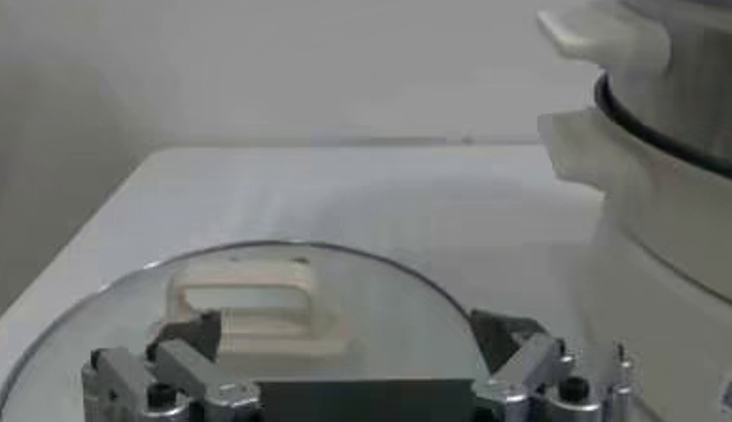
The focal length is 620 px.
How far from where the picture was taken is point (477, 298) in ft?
1.444

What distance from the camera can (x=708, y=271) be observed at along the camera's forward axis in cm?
28.1

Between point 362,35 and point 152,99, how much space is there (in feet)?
0.818

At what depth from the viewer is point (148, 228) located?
528 mm

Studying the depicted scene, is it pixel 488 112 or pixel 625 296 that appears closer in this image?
pixel 625 296

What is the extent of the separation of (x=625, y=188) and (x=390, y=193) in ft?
0.981

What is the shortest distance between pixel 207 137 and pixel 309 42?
16.3 centimetres

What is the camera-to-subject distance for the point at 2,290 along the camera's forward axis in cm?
80.3

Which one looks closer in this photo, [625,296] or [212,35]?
[625,296]

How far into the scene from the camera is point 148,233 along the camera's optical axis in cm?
51.8

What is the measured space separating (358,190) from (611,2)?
31.5 centimetres

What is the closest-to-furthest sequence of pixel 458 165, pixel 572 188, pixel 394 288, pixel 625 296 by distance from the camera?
pixel 625 296 < pixel 394 288 < pixel 572 188 < pixel 458 165

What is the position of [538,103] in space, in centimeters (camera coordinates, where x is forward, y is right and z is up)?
(67.6, 18.3, 11.6)

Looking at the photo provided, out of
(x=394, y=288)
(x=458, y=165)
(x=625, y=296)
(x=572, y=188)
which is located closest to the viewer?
(x=625, y=296)

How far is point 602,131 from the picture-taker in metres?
0.324

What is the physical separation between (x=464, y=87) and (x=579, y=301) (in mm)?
307

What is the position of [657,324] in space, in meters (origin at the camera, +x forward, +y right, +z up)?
(0.312, 0.139, -0.054)

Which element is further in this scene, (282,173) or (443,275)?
(282,173)

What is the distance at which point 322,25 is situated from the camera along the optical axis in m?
0.644

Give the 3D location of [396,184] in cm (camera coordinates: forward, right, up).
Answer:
(60.3, 2.8, 2.6)

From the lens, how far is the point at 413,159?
2.145 feet

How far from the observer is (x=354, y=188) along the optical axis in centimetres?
59.6

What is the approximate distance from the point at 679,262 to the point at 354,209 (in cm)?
30.8
